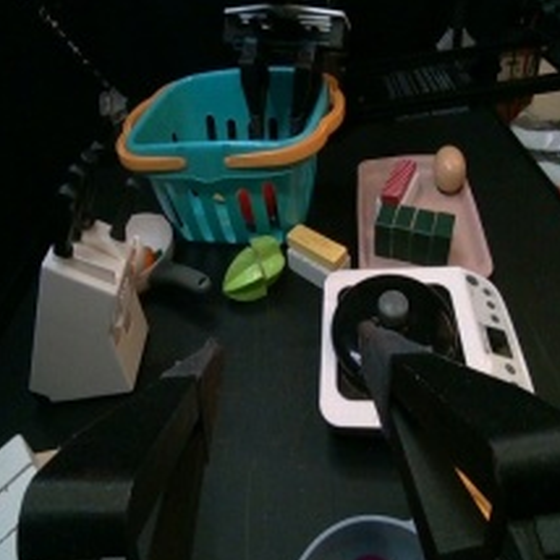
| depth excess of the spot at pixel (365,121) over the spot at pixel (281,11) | 314 mm |
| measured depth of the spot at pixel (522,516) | 71 mm |
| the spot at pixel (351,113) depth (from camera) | 781 mm |
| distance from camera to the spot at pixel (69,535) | 68 mm |
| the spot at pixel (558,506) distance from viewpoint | 71 mm |
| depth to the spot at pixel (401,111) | 775 mm |
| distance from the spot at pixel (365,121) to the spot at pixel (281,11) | 352 mm |
